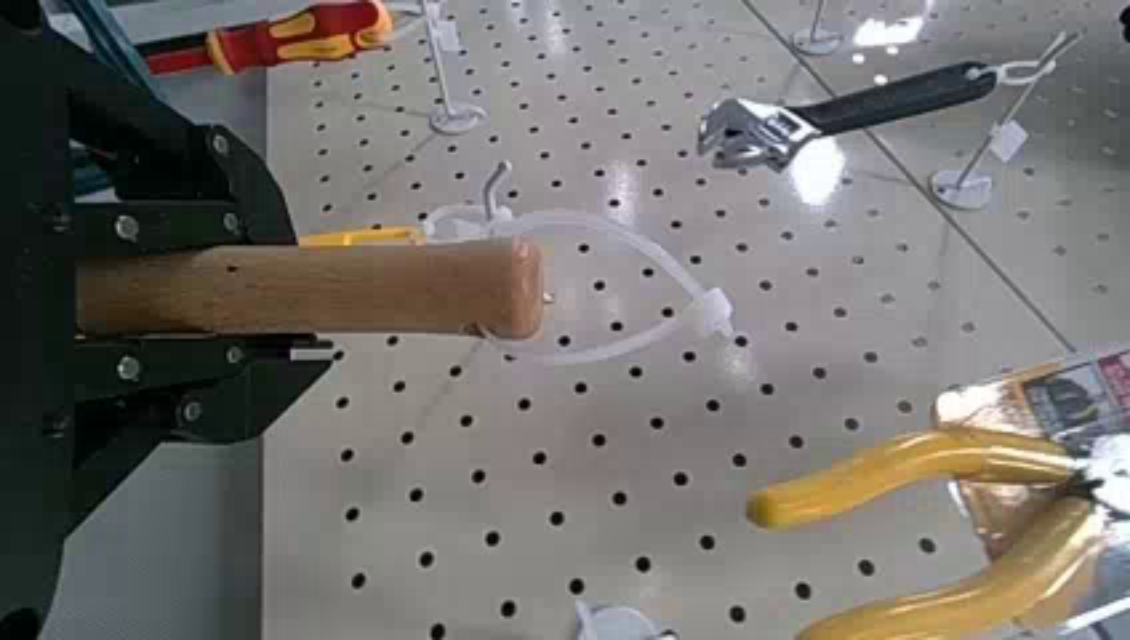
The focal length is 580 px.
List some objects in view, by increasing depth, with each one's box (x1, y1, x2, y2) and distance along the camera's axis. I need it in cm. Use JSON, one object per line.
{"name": "yellow handled pliers", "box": [746, 427, 1130, 640], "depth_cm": 16.1}
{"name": "red yellow screwdriver", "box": [141, 0, 392, 75], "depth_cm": 32.7}
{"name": "metal pegboard hook", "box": [930, 32, 1082, 211], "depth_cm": 35.0}
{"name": "metal pegboard hook", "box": [792, 0, 845, 56], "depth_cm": 44.3}

